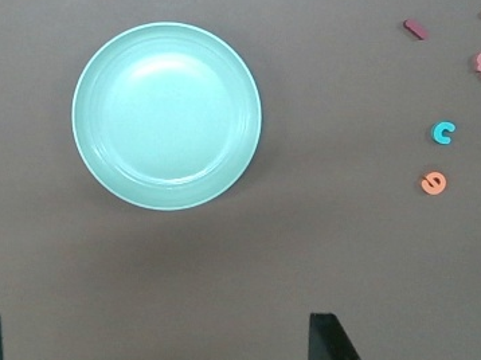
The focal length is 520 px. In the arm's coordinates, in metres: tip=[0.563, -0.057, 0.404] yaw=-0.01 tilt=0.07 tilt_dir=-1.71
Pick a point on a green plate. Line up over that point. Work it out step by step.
Green plate: at (165, 105)
Where the gripper would land: (183, 126)
Gap right in the picture ≈ -0.018 m
Gap up in the picture ≈ 0.023 m
Picture right, in the arm's axes = (cos(yaw), sin(yaw)) = (cos(-0.01), sin(-0.01)) = (1.000, -0.010)
Picture up, in the arm's axes = (-sin(yaw), cos(yaw)) = (0.010, 1.000)
Move = gap right × picture right + gap up × picture up = -0.018 × (1.000, -0.010) + 0.023 × (0.010, 1.000) = (-0.018, 0.023) m
New position = tip + move = (0.563, -0.057) + (-0.018, 0.023) = (0.545, -0.034) m
Distance to move = √((-0.018)² + 0.023²) = 0.029 m
Already lined up (within 0.02 m)? 0.029 ≥ 0.02, so no
